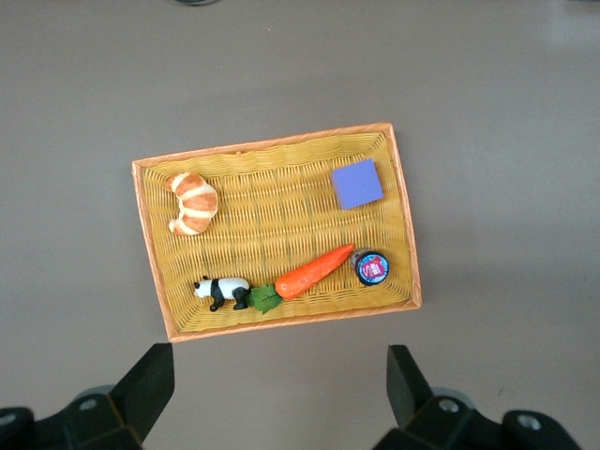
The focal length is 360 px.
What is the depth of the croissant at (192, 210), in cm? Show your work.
Actual size ≈ 9.5 cm
Opposite edges: (189, 173), (195, 233)
Size in pixels = √((195 - 189)² + (233 - 173)²) = 60 px
Distance = focal length · actual size / size in pixels = 360 · 9.5 / 60 = 57.0 cm
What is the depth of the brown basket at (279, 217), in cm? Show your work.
Actual size ≈ 39.8 cm
Opposite edges: (148, 253), (409, 213)
Size in pixels = √((409 - 148)² + (253 - 213)²) = 264 px
Distance = focal length · actual size / size in pixels = 360 · 39.8 / 264 = 54.3 cm
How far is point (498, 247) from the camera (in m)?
0.604
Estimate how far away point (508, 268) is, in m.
0.605
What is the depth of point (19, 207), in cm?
61.2
